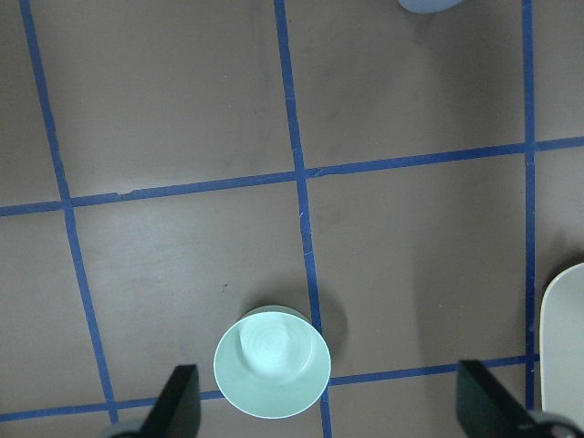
Judging from the image, how far is the point at [213, 251] from the point at [271, 229]? Use m. Roughly is fine. Just the number.
0.07

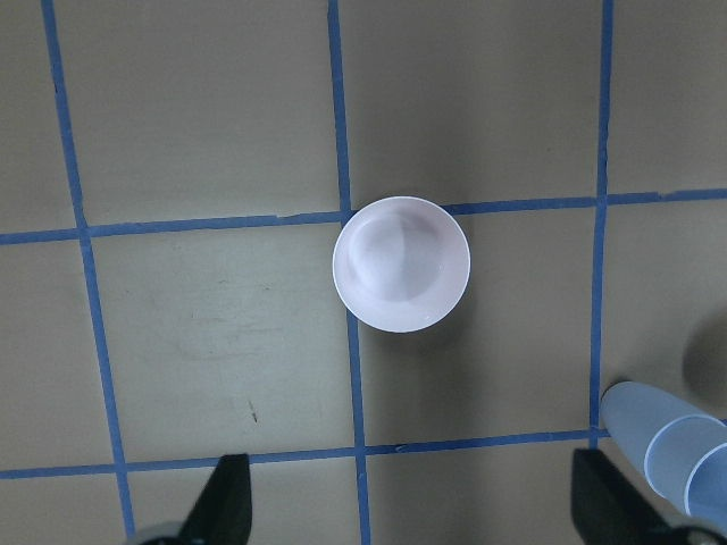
Judging from the image, how far is the point at [280, 370] from the point at [476, 102]? Use m. Roughly is fine. Just the number.
0.31

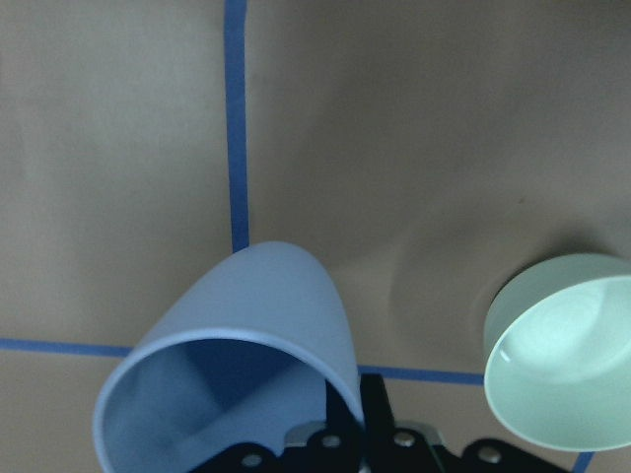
Judging from the image, how far is the point at [412, 240] from the point at [106, 351]? Use m. Roughly is fine. Just the number.
0.22

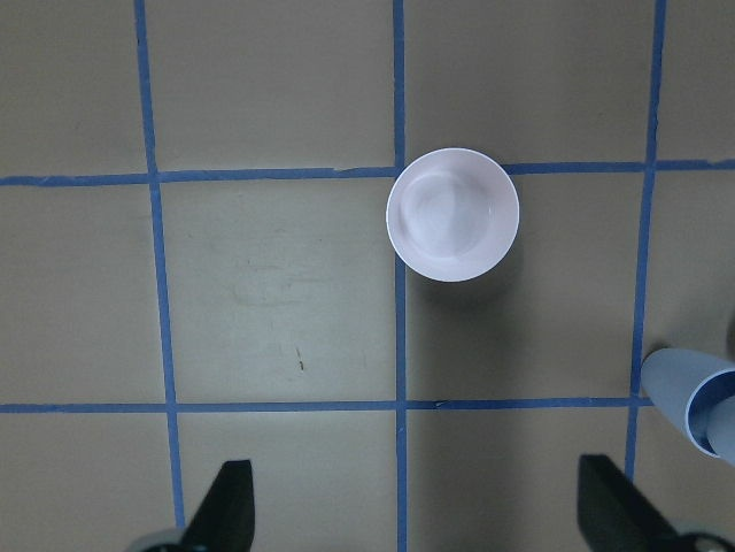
Judging from the image, how far is the point at [512, 230] from the point at [312, 124]? Use m. Roughly is fine. Just the number.
0.21

